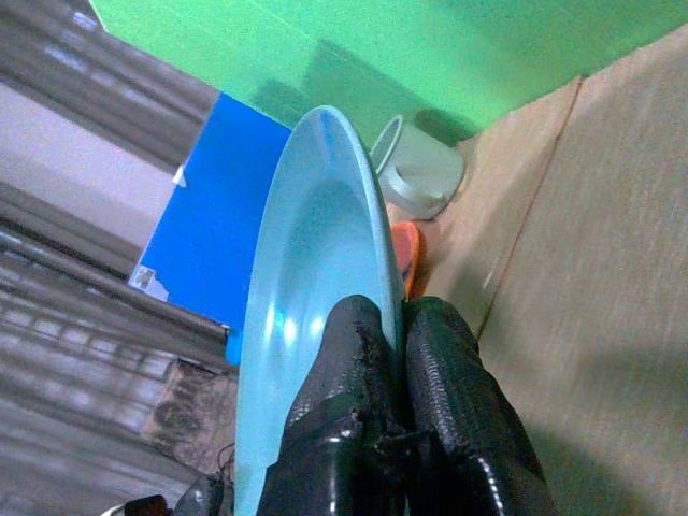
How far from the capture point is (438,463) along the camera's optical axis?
6.1 centimetres

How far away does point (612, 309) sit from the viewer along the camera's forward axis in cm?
20.9

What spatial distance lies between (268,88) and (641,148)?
16.87 inches

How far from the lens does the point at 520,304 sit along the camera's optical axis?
0.27 meters

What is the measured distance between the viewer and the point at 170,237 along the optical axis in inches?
24.98

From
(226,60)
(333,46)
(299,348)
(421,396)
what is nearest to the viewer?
(421,396)

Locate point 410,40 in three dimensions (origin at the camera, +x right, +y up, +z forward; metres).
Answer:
(0.051, 0.172, 0.345)

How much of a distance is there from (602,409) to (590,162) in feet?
0.49

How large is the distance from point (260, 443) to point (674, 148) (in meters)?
0.26

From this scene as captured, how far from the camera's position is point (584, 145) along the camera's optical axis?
27.8cm

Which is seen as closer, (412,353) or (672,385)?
(412,353)

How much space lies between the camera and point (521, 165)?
335 millimetres

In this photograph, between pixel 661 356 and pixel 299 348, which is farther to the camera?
pixel 299 348

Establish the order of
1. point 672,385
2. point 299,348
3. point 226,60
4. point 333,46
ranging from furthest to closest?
point 226,60 → point 333,46 → point 299,348 → point 672,385

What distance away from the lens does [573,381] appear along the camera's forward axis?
213mm

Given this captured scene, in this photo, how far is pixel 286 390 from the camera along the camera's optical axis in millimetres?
227

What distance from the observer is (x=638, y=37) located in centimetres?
25.0

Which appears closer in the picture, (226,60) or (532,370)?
(532,370)

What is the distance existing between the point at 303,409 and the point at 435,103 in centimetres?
39.8

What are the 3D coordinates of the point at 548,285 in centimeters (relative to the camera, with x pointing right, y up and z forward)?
(12.0, -1.8, 25.6)

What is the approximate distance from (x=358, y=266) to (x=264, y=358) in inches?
4.35

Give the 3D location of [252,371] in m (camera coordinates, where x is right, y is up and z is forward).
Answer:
(-0.055, -0.068, 0.255)
